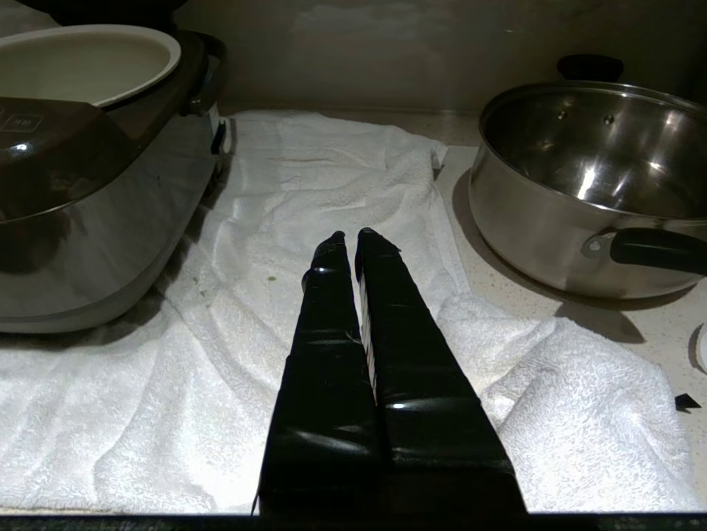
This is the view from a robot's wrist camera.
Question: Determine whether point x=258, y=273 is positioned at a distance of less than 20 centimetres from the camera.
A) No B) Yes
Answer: A)

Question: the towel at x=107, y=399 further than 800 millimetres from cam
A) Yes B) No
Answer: B)

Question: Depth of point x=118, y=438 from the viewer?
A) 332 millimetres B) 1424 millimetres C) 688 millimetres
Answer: A)

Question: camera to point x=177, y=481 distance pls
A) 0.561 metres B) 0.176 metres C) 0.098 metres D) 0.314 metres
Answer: D)

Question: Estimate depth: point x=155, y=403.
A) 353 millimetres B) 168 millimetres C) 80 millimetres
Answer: A)

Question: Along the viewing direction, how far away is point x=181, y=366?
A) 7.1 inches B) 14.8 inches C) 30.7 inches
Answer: B)

